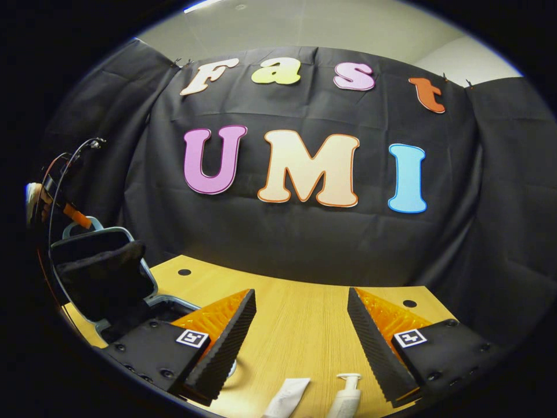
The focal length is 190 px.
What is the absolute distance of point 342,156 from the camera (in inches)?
26.35

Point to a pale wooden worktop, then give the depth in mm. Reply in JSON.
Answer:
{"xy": [297, 331], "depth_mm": 422}

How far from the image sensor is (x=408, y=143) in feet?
1.98

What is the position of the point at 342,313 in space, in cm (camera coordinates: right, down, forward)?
(20.2, 40.0, 50.7)

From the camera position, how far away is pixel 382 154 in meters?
0.64

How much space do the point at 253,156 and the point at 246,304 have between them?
69.8cm

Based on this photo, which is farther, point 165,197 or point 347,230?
point 165,197

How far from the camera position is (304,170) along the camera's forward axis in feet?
2.29

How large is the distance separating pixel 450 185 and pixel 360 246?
0.53m

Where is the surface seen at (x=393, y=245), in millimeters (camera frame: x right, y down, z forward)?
(461, 167, 636)

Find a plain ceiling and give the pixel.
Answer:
[304,25]

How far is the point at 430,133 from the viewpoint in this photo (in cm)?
56.5

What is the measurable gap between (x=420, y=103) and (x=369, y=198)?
0.65m

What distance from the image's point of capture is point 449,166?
543mm

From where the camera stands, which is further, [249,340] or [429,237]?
[429,237]

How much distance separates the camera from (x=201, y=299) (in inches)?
21.05

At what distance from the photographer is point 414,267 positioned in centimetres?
62.2

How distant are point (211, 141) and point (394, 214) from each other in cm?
87.1
